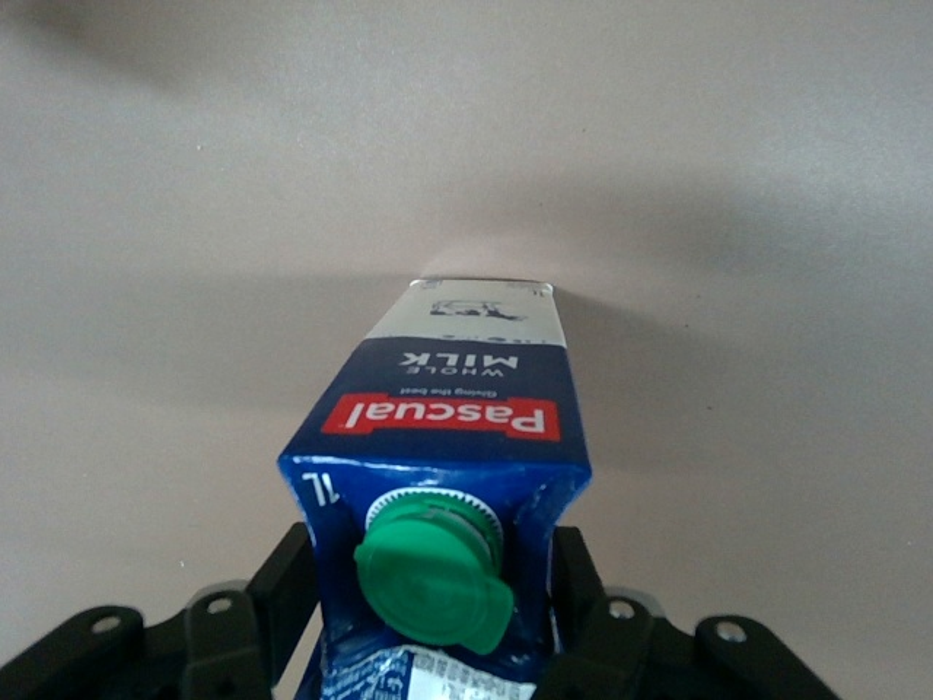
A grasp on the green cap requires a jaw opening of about 3.2 centimetres.
